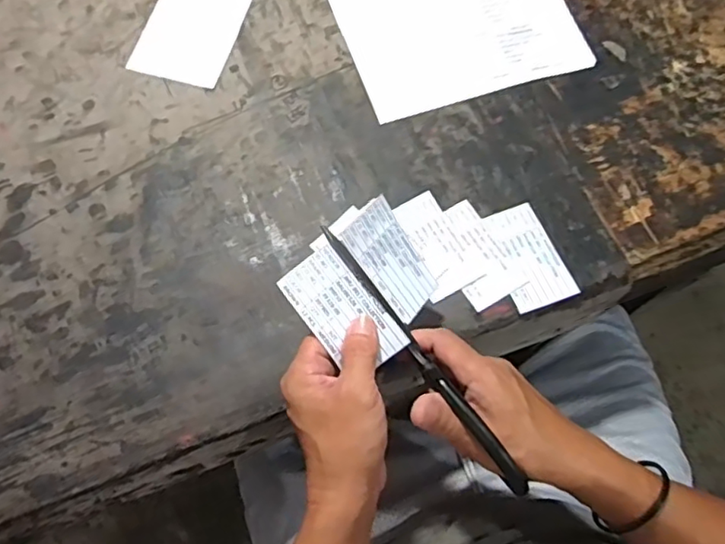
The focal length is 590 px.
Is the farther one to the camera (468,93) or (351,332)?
(468,93)

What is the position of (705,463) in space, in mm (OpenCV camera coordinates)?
(654, 367, 1198)

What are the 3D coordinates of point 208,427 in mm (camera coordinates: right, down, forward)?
(-118, 118, 444)

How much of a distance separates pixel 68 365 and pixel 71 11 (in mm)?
352

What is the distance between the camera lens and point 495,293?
493mm

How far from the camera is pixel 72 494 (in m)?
0.426

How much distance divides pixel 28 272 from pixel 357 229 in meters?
0.282

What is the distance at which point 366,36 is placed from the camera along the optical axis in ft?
1.895

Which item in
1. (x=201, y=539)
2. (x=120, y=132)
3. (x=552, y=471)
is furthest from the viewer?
(x=201, y=539)

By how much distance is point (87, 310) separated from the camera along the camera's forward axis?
0.470m

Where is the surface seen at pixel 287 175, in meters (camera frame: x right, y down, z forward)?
(-0.068, -0.087, 0.526)

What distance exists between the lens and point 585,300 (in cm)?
50.4

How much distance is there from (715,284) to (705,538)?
101.2 cm

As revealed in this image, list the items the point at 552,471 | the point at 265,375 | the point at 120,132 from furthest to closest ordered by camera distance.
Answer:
the point at 120,132, the point at 265,375, the point at 552,471

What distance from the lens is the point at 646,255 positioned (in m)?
0.519

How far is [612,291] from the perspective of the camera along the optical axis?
514 millimetres

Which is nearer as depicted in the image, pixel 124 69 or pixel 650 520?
pixel 650 520

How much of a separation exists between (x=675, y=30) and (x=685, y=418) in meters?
0.882

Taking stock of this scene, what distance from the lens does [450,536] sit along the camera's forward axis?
0.503m

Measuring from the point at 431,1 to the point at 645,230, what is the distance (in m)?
0.303

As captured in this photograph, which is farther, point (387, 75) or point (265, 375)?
point (387, 75)

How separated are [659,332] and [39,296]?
1.166m

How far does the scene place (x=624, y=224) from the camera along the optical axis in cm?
52.7
